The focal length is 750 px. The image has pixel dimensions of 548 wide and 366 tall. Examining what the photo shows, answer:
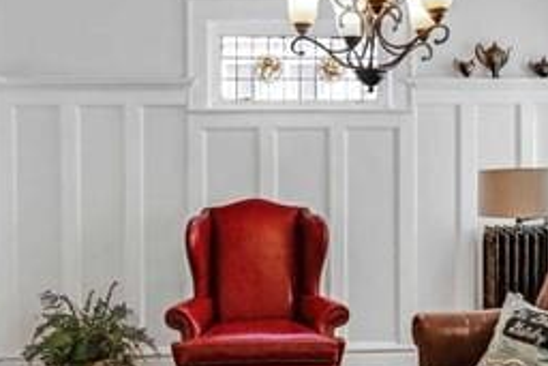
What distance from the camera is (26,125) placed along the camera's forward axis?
15.5 ft

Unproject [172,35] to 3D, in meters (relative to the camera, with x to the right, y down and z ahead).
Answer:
(-0.65, -0.95, 4.82)

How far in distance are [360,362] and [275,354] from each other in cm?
148

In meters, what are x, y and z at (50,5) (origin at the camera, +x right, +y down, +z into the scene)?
(-1.42, -1.13, 4.80)

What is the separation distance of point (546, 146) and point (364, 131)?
4.02 feet

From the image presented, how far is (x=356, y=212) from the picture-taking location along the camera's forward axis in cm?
484

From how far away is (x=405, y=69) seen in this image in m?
4.86

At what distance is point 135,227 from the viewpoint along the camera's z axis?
473 cm

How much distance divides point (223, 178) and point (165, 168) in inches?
14.6

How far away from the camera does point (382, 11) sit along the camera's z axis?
2451 mm

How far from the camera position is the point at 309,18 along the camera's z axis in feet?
8.73

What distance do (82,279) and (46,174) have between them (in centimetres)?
70

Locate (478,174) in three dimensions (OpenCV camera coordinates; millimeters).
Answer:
(1292, -54, 4739)

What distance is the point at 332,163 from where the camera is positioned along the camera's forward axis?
479 centimetres

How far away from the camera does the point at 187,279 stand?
4754 mm

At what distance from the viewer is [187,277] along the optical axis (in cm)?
476

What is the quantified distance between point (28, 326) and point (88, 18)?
199 cm

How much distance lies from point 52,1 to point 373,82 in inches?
110
